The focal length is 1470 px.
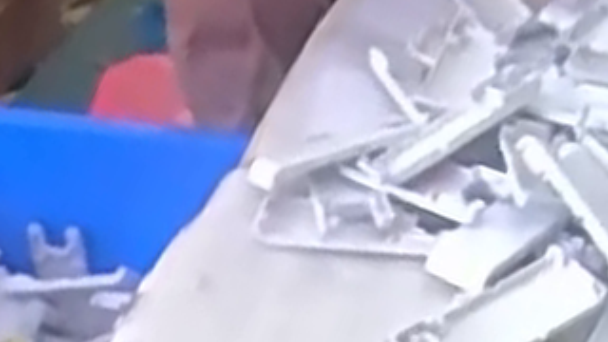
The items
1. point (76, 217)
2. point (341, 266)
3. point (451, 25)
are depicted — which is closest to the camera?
point (341, 266)

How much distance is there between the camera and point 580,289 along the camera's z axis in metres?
0.694

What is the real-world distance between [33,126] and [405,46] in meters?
0.290

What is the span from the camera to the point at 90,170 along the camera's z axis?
3.449 feet

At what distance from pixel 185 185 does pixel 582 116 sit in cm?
33.9

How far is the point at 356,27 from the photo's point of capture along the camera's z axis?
3.240 feet

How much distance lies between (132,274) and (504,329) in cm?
44.2

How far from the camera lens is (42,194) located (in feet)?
3.500

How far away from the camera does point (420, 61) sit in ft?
2.983

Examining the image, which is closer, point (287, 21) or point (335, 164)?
point (335, 164)

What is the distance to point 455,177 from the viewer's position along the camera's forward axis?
30.74 inches

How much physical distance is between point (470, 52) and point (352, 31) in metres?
0.117

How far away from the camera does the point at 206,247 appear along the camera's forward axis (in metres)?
0.779

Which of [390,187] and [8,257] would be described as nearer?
[390,187]

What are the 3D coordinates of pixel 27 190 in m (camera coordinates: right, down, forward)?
(-0.201, 0.014, 1.072)

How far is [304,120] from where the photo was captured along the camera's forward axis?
0.892 metres

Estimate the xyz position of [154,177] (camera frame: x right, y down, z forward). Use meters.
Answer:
(-0.105, 0.005, 1.032)

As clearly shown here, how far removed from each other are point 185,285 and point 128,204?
307 mm

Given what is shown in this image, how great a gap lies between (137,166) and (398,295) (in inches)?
13.43

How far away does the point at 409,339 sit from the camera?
675mm

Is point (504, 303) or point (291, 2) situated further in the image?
point (291, 2)

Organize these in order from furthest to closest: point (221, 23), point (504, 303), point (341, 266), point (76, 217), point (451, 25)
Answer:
point (221, 23) → point (76, 217) → point (451, 25) → point (341, 266) → point (504, 303)

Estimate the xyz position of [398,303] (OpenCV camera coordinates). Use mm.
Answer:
(47, 66, 734)
